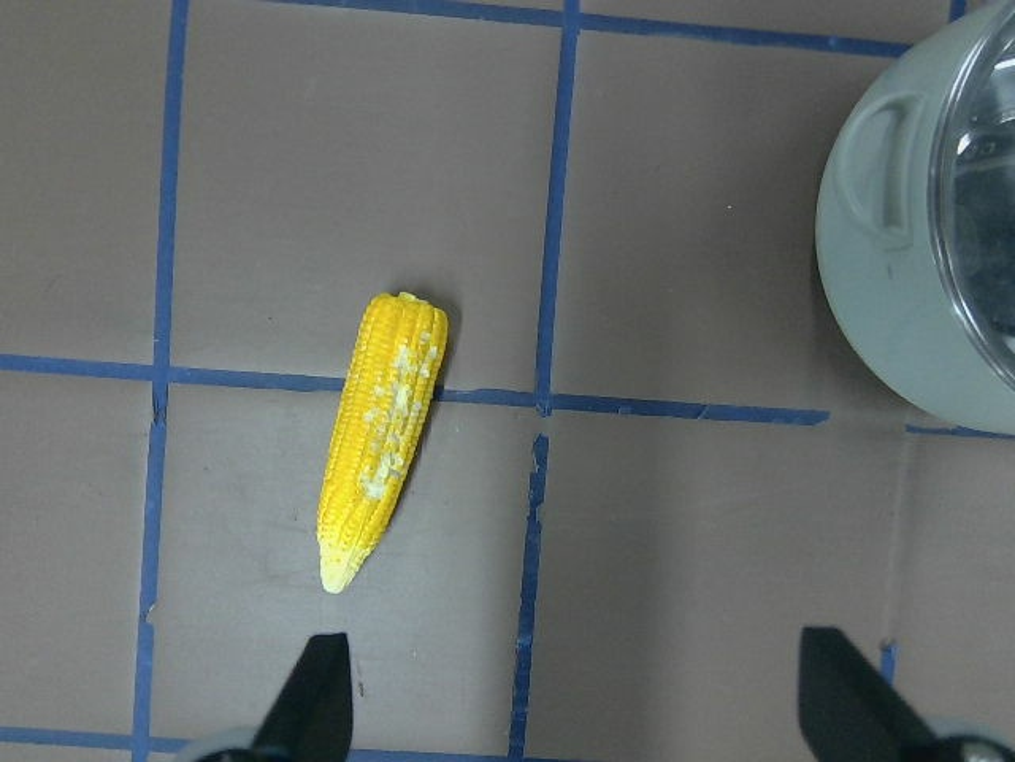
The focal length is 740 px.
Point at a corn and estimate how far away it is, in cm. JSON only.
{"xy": [403, 332], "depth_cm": 42.8}
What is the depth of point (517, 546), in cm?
47.2
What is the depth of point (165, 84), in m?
0.433
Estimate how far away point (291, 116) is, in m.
0.437
